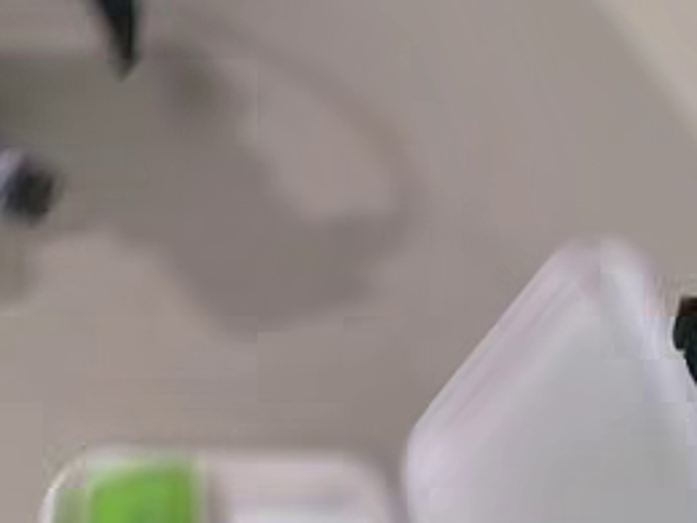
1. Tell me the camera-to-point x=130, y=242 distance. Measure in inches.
13.3
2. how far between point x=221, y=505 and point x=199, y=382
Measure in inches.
1.8
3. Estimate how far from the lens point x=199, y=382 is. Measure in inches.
12.0
